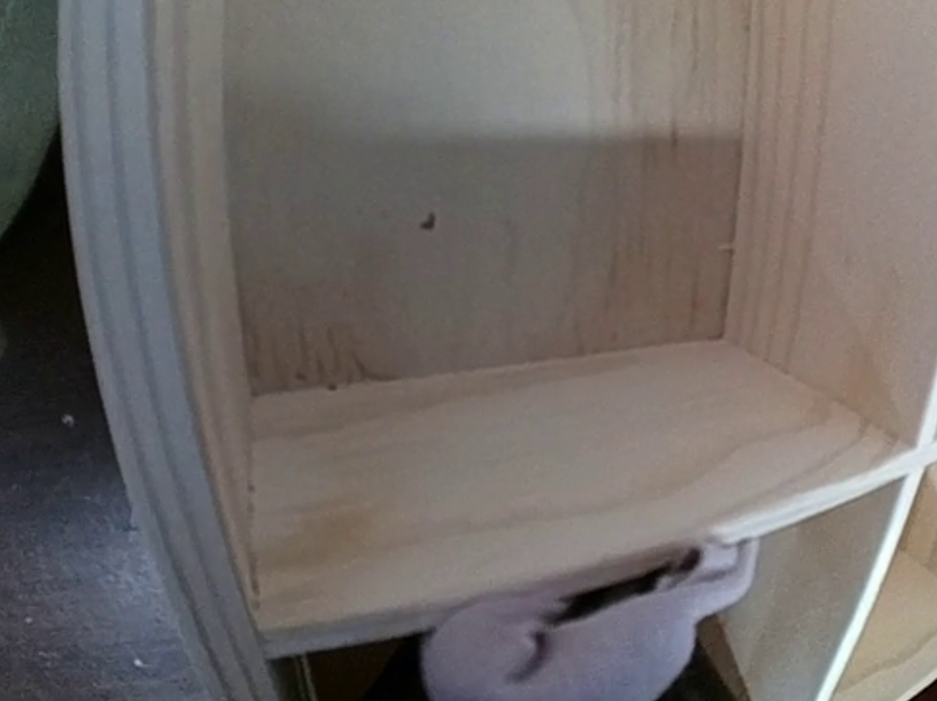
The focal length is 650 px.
the cloth at 519,667 offset left or right (centimeters) = left 0.3
the cloth at 519,667 observed depth (centimeters) = 6.0
